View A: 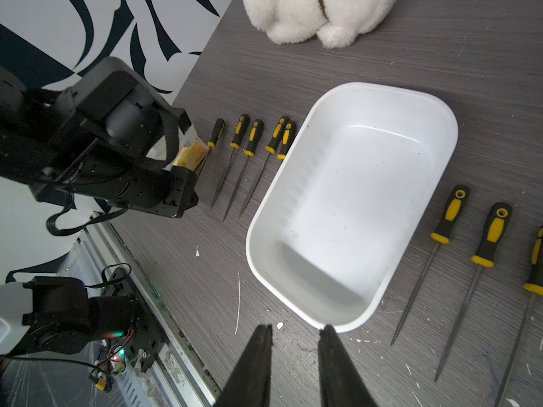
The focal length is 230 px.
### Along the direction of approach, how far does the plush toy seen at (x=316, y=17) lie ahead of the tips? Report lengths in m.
0.368

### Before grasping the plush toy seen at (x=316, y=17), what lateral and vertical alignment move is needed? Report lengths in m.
0.024 right; 0.172 up

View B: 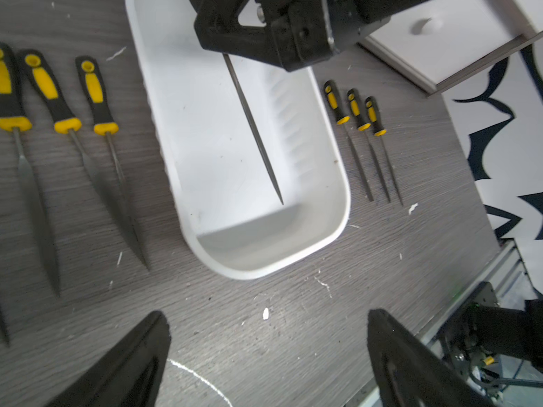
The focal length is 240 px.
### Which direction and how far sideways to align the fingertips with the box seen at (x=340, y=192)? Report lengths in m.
0.076 right

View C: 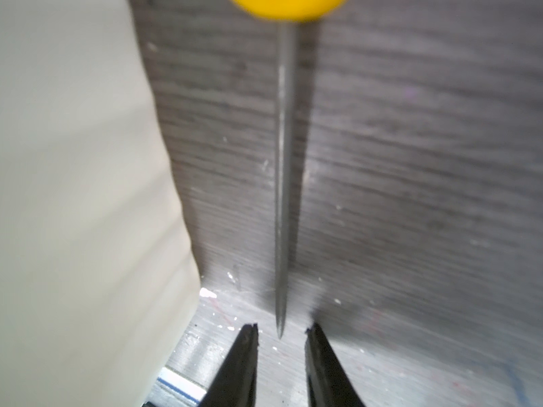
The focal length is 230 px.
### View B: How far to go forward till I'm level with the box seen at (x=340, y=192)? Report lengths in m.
0.145

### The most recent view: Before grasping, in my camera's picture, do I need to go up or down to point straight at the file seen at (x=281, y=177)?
up

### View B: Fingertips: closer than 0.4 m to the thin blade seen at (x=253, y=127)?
Yep

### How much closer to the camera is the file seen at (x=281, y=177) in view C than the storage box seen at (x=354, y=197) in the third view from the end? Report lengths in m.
0.239

